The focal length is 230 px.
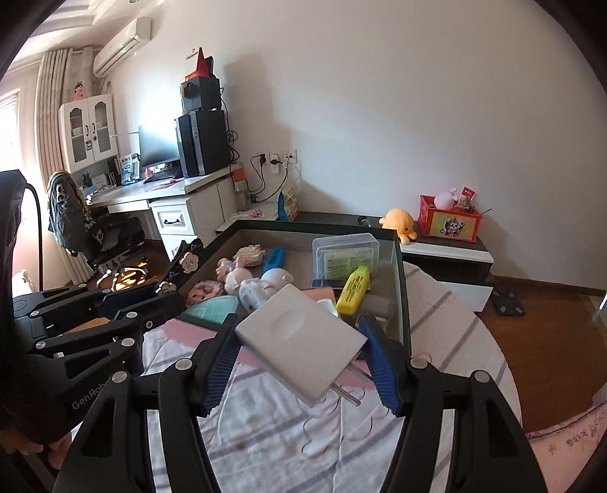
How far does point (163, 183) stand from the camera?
1143 mm

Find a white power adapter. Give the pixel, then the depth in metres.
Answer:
[299, 341], 0.097 metres

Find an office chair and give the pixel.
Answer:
(87, 227)

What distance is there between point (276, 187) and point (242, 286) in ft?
4.050

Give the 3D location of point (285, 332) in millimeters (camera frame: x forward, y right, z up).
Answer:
(100, -6, -32)

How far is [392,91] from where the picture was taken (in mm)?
938

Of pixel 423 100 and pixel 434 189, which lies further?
pixel 434 189

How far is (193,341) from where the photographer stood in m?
0.239

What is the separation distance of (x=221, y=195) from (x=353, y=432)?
4.281 ft

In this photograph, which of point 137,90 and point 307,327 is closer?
point 307,327

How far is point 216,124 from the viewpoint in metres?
1.122

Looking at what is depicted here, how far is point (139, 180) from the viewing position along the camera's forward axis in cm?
164.9

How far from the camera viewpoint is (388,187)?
122.8 cm

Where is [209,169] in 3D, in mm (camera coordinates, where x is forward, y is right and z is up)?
(1169, -500, 502)

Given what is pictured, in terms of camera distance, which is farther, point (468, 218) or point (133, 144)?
point (133, 144)

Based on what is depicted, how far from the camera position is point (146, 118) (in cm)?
138.0

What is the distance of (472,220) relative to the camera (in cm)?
96.4

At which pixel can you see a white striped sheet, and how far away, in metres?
(285, 435), 0.161 metres

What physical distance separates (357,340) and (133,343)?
0.104 m

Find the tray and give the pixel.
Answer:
[401,303]

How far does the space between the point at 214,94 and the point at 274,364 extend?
147.6 centimetres
